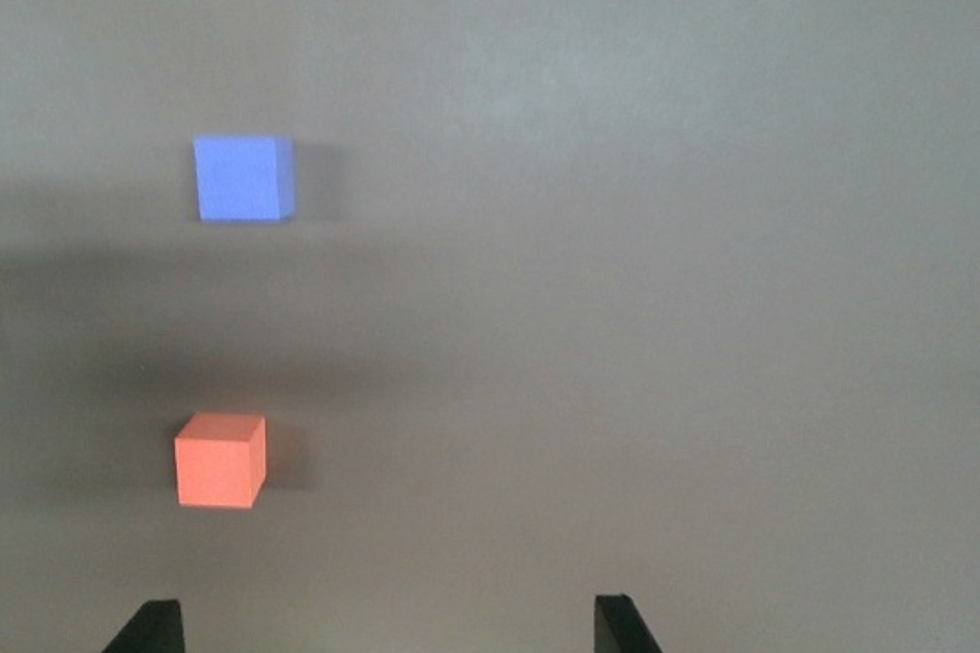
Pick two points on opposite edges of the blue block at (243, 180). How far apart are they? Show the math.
True span ≈ 5.9 cm
Edge pixels: (243, 137), (243, 220)
Apparent span = 220 - 137 = 83 px
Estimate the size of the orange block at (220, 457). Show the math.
True span ≈ 8.2 cm
Edge pixels: (220, 413), (220, 505)
Apparent span = 505 - 413 = 92 px
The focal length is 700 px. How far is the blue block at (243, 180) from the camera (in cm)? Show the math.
Depth = focal length × true span / apparent span = 700 × 5.9 / 83 = 49.8 cm
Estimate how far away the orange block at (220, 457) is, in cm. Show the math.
Depth = focal length × true span / apparent span = 700 × 8.2 / 92 = 62.4 cm
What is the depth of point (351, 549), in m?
0.668
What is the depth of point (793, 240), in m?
0.576
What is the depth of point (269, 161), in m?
0.506
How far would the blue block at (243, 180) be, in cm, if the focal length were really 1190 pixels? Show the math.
Depth = focal length × true span / apparent span = 1190 × 5.9 / 83 = 84.6 cm
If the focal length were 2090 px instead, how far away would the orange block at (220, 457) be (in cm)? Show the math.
Depth = focal length × true span / apparent span = 2090 × 8.2 / 92 = 186.3 cm
